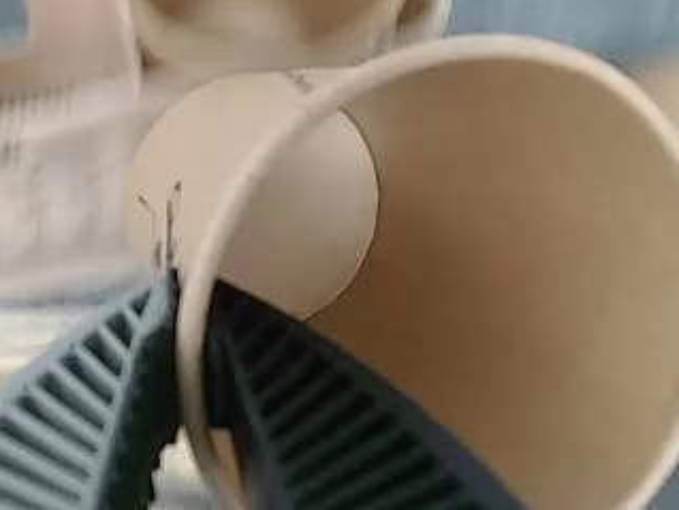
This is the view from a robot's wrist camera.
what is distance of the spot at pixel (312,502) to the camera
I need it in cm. Its depth is about 9.4 centimetres.
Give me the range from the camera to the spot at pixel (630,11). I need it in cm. Estimated at 37.7 centimetres.
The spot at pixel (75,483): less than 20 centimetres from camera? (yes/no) yes
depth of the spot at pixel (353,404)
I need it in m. Somewhere near 0.107 metres.
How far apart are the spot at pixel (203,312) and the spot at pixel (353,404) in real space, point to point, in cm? Straight line: 2.6 centimetres.
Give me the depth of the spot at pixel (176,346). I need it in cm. Approximately 12.4 centimetres.
